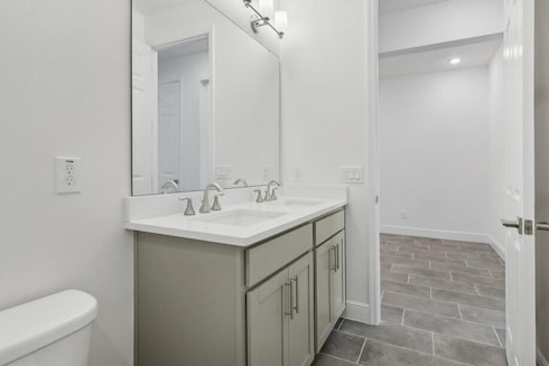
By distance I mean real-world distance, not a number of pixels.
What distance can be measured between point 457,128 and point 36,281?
4.62 meters

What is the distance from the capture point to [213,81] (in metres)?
1.73

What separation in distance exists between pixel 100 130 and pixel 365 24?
1777mm

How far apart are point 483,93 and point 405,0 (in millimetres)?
2037

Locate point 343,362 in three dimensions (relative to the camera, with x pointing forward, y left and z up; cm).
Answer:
(165, -38, -97)

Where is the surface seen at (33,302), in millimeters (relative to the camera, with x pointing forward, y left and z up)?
(924, 717, -354)

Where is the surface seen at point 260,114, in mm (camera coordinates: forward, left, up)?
(2128, 98, 501)

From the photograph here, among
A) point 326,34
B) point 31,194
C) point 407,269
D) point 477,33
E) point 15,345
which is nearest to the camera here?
point 15,345

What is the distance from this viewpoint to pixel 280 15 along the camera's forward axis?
2155 millimetres

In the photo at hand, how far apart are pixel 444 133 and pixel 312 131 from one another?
2867 mm

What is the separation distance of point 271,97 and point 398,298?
189 cm

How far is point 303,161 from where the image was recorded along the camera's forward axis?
227cm

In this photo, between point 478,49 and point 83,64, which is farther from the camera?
point 478,49

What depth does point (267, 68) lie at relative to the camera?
2.19 metres

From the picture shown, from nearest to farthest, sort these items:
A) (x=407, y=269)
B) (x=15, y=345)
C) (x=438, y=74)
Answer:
(x=15, y=345) → (x=407, y=269) → (x=438, y=74)

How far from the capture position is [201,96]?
1.65 meters

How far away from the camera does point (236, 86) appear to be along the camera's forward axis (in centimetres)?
193

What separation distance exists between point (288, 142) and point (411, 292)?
1628 mm

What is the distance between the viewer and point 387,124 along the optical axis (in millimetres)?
4506

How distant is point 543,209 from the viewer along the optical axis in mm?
1526

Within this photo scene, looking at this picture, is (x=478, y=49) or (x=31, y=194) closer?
(x=31, y=194)

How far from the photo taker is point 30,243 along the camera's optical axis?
949mm
